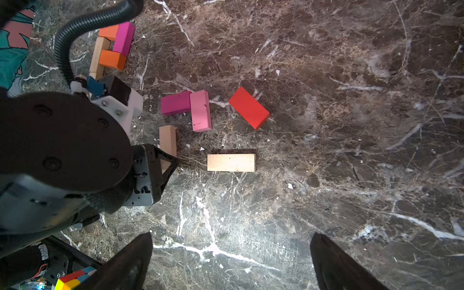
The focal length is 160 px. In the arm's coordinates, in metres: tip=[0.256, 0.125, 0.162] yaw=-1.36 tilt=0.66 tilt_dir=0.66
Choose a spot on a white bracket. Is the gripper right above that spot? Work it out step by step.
White bracket: pixel (120, 105)
Where the gripper would land: (264, 198)
Error right in the picture ≈ -0.151 m
Error up in the picture ≈ 0.109 m
Picture right, in the arm's axes = (cos(yaw), sin(yaw)) = (cos(-1.36), sin(-1.36)) = (0.209, -0.978)
Picture up, in the arm's axes = (-sin(yaw), cos(yaw)) = (0.978, 0.209)
Move = error right · picture right + error up · picture up = -0.151 · (0.209, -0.978) + 0.109 · (0.978, 0.209) = (0.075, 0.170) m
Target = tip + move = (0.256, 0.125) + (0.075, 0.170) = (0.331, 0.295) m
Length of the move = √(0.075² + 0.170²) = 0.186 m
Lined up (within 0.02 m)? 0.186 ≥ 0.02, so no
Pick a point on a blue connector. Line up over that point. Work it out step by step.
Blue connector: pixel (95, 86)
Where the gripper would land: (264, 198)
Error right in the picture ≈ -0.164 m
Error up in the picture ≈ 0.123 m
Picture right, in the arm's axes = (cos(yaw), sin(yaw)) = (cos(-1.36), sin(-1.36)) = (0.209, -0.978)
Picture up, in the arm's axes = (-sin(yaw), cos(yaw)) = (0.978, 0.209)
Move = error right · picture right + error up · picture up = -0.164 · (0.209, -0.978) + 0.123 · (0.978, 0.209) = (0.086, 0.186) m
Target = tip + move = (0.256, 0.125) + (0.086, 0.186) = (0.342, 0.311) m
Length of the move = √(0.086² + 0.186²) = 0.205 m
Lined up to begin with (within 0.02 m)? 0.205 ≥ 0.02, so no
